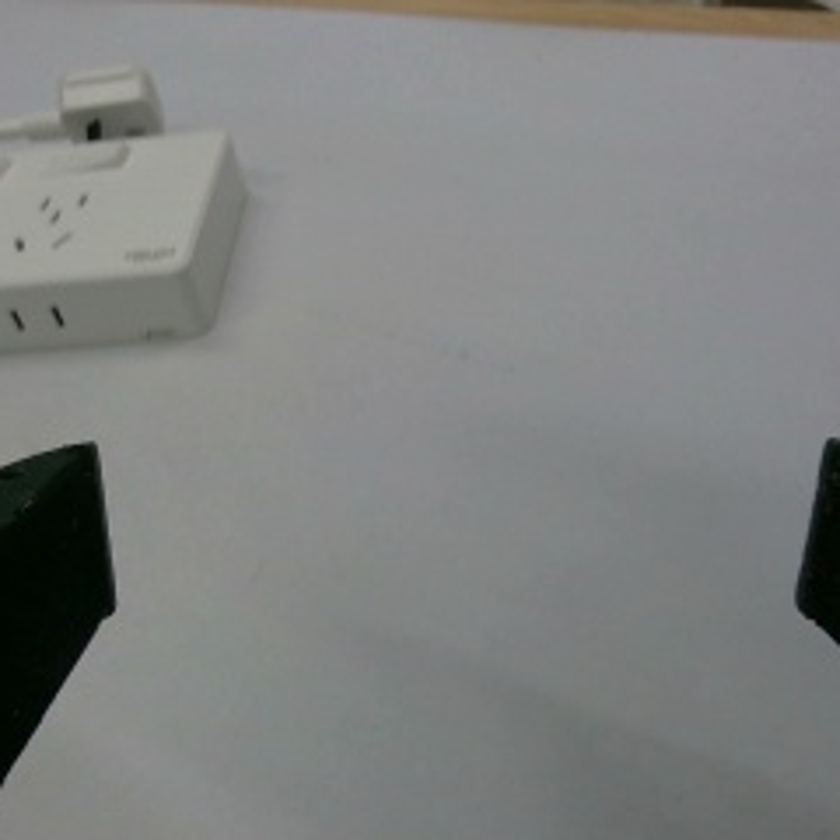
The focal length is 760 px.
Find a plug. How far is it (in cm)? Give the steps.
Pixel: (106, 96)
Endpoints: (59, 110), (160, 98)
Span in pixels = √((160 − 59)² + (110 − 98)²) = 102 px
Actual span ≈ 3.7 cm
Depth = focal length × actual span / span in pixels = 760 × 3.7 / 102 = 27.6 cm
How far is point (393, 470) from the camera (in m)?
0.186
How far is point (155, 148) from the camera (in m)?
0.263
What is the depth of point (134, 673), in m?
0.156
